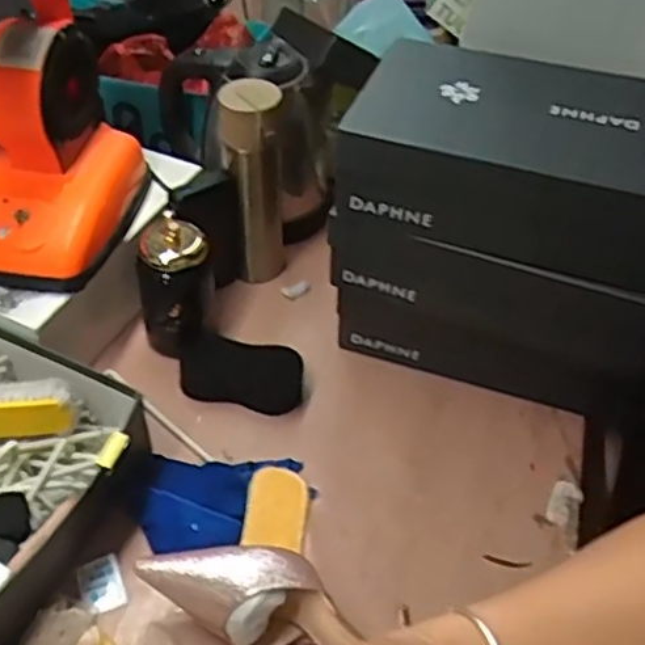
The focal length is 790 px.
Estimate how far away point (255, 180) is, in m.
0.846
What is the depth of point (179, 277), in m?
0.780
